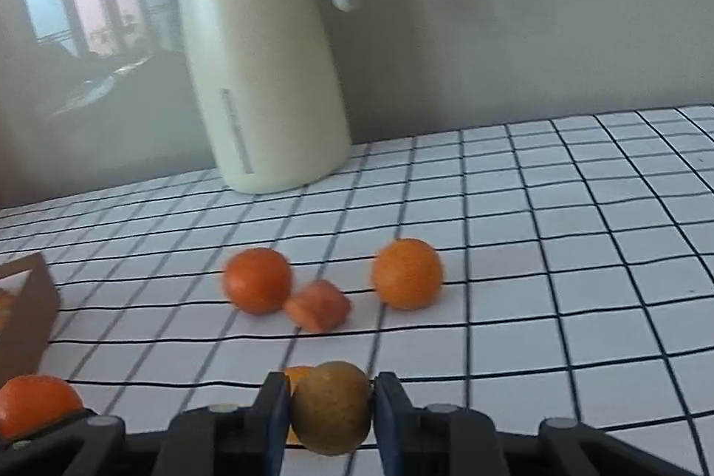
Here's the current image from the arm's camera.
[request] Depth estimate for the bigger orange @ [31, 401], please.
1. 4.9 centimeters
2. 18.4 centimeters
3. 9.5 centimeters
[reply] 2
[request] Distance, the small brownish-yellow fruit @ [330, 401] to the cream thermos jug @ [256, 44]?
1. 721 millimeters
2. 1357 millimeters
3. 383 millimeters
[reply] 3
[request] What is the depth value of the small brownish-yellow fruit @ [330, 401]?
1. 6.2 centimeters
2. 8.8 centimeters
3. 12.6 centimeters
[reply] 3
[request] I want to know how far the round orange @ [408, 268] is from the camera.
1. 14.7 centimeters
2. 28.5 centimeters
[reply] 2
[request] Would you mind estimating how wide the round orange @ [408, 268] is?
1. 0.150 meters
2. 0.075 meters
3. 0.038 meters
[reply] 3
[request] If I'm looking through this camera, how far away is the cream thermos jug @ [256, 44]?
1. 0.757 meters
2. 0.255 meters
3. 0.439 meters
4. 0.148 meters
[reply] 3
